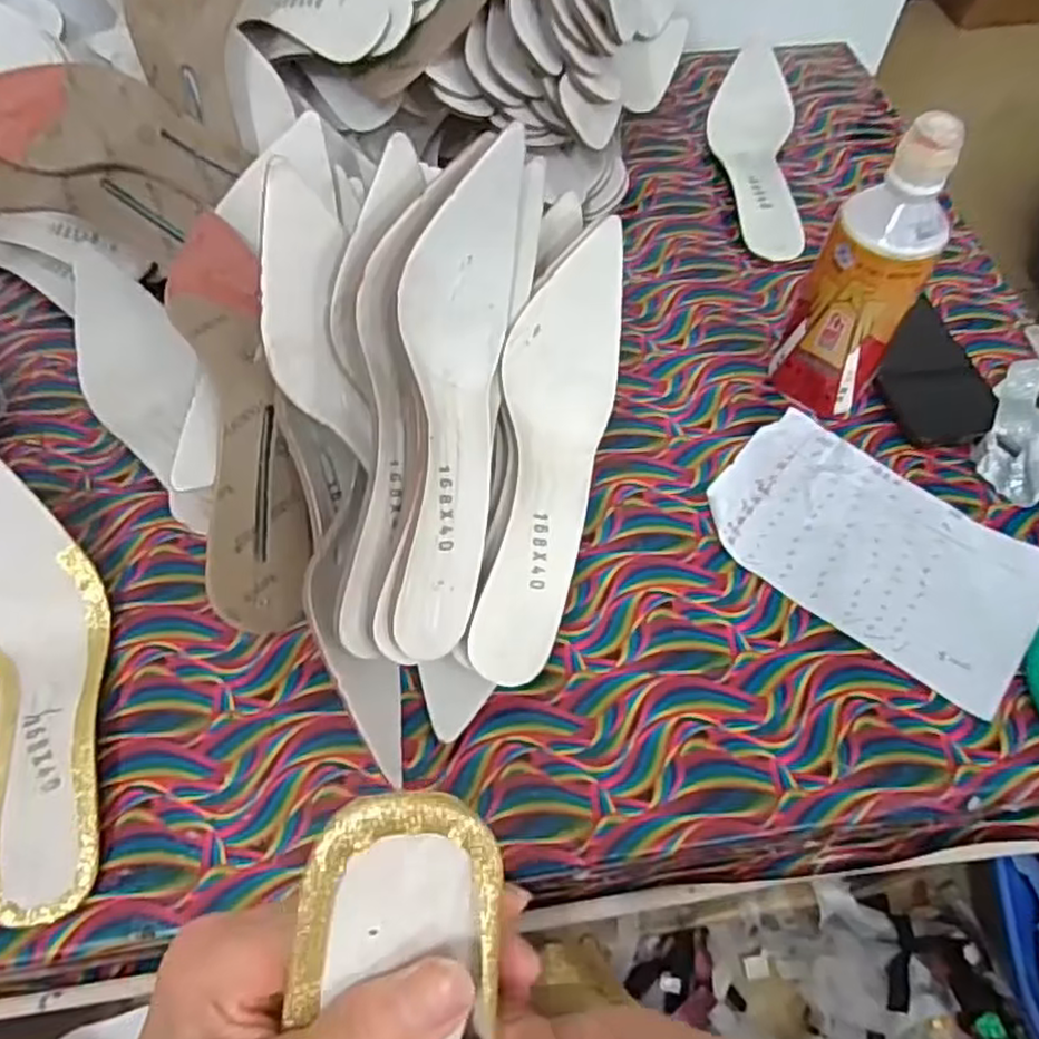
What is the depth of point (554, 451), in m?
0.419
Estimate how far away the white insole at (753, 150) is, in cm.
69.2
